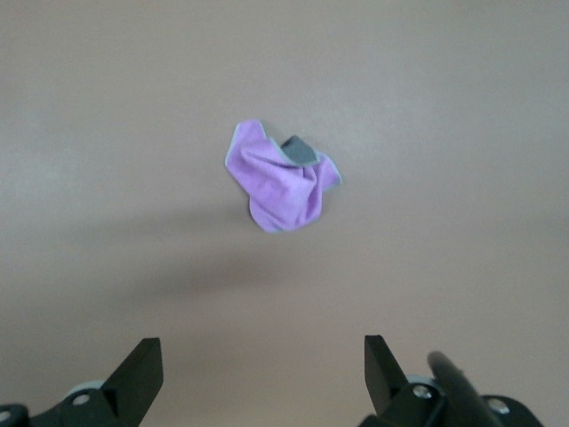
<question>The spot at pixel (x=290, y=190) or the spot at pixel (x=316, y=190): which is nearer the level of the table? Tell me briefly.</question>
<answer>It's the spot at pixel (x=316, y=190).</answer>
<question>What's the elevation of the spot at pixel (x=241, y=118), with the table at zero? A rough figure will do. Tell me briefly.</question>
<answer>Its height is 0 millimeters.</answer>
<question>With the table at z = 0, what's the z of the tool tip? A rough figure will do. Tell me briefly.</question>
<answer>The tips are 375 millimeters up.</answer>
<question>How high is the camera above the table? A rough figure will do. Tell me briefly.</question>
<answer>It's 530 millimeters up.</answer>
